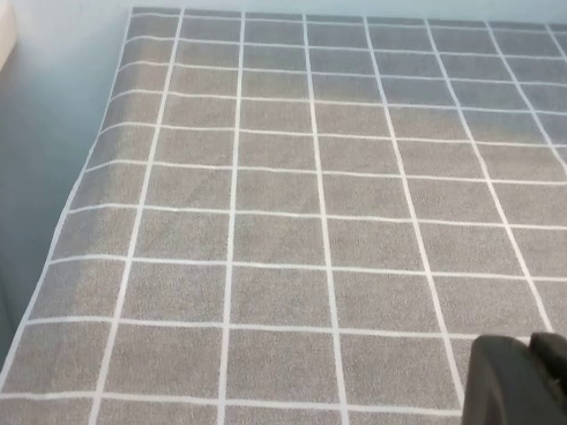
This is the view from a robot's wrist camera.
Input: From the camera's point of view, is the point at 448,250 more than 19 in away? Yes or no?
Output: no
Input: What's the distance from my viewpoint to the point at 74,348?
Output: approx. 0.302 m
